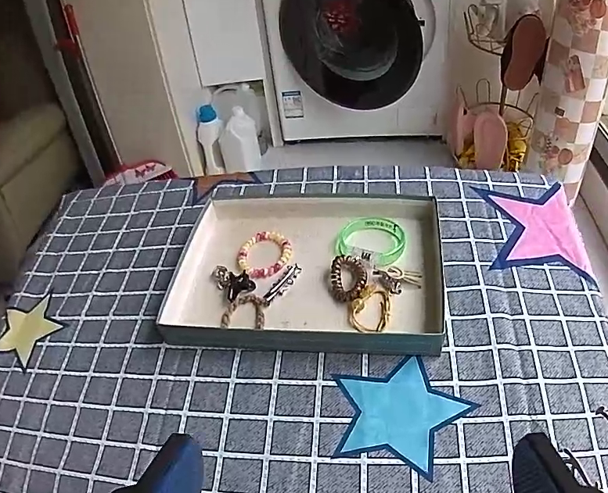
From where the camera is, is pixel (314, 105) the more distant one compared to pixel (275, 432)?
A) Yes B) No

A

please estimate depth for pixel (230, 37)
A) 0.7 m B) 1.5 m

B

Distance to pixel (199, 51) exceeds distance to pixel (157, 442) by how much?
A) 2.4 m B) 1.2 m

B

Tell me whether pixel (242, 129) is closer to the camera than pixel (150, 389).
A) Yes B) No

B

